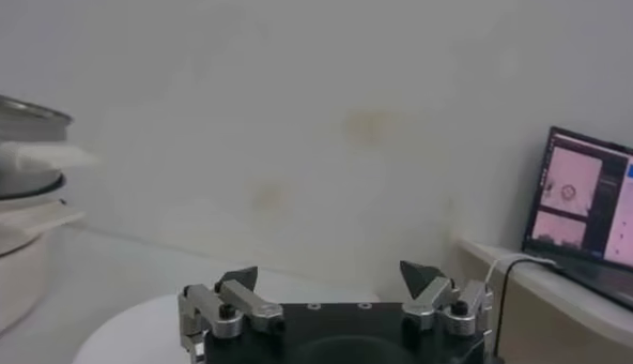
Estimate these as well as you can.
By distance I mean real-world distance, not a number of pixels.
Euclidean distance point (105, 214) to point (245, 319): 619 millimeters
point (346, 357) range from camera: 127 millimeters
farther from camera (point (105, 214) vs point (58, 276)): Point (105, 214)
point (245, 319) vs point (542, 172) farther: Point (542, 172)
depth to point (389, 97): 681 millimeters
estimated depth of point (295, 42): 655 millimeters
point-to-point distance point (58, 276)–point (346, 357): 507 millimeters
